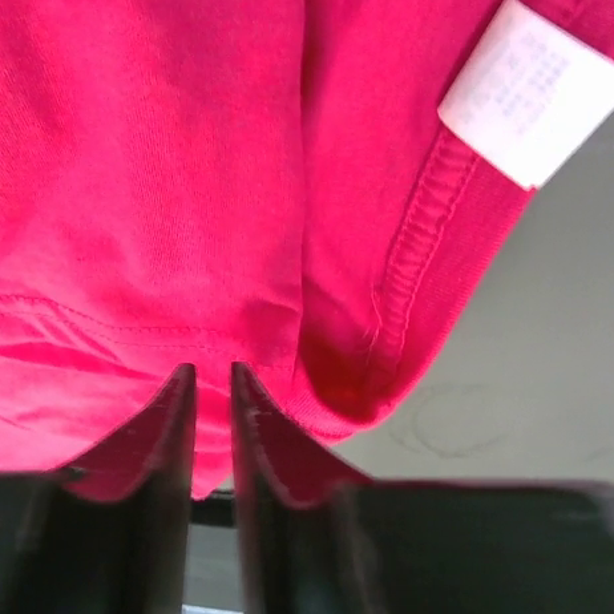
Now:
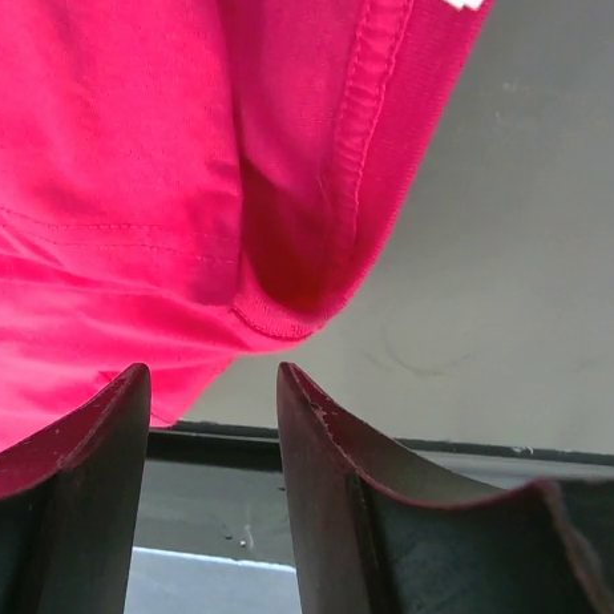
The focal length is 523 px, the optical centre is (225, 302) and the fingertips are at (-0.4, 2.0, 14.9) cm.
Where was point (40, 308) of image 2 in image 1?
[88, 392]
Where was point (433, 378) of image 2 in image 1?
[456, 459]
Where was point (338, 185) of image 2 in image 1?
[388, 302]
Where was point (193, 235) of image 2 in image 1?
[252, 343]
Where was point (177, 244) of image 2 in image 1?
[236, 349]
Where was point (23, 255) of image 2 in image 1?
[79, 348]
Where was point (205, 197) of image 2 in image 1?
[266, 311]
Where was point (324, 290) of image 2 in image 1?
[369, 392]
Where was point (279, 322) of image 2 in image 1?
[325, 421]
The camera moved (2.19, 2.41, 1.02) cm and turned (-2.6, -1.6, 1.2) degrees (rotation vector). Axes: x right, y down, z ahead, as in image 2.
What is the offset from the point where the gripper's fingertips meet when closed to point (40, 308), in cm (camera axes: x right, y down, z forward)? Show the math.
Match in image 1: (88, 392)
Lens distortion: small
Without the rotation = (88, 392) rotated by (2.6, 1.6, -1.2) degrees = (106, 370)
Parallax in x = 106 - 40 = 66 px
Pixels from centre = 106 - 225 = -119 px
Depth = (focal length * move right - pixels from centre * move ahead) / parallax = (523 * 2.19 - (-119) * 1.02) / 66 = (1145.37 - (-121.38)) / 66 = 1266.75 / 66 = 19.2 cm
Right of the camera = (x - centre x) * depth / focal length = (40 - 225) * 19.2 / 523 = -6.8 cm
Down from the camera = (y - centre y) * depth / focal length = (308 - 302) * 19.2 / 523 = 0.2 cm
From the fingertips = (right, down, depth) - fingertips = (-6.8, 0.2, 19.2) - (-0.4, 2.0, 14.9) = (-6.4, -1.8, 4.3) cm
Between the fingers? no
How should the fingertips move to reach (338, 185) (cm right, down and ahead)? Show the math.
Match in image 1: (388, 302)
Lens distortion: small
Without the rotation = (388, 302) rotated by (2.6, 1.6, -1.2) degrees = (404, 275)
Parallax in y = 275 - 185 = 90 px
Pixels from centre = 275 - 302 = -27 px
Depth = (focal length * move down - pixels from centre * move ahead) / parallax = (523 * 2.41 - (-27) * 1.02) / 90 = (1260.43 - (-27.54)) / 90 = 1287.97 / 90 = 14.3 cm
Right of the camera = (x - centre x) * depth / focal length = (338 - 225) * 14.3 / 523 = 3.1 cm
Down from the camera = (y - centre y) * depth / focal length = (185 - 302) * 14.3 / 523 = -3.2 cm
From the fingertips = (right, down, depth) - fingertips = (3.1, -3.2, 14.3) - (-0.4, 2.0, 14.9) = (3.5, -5.2, -0.6) cm
Between the fingers? no
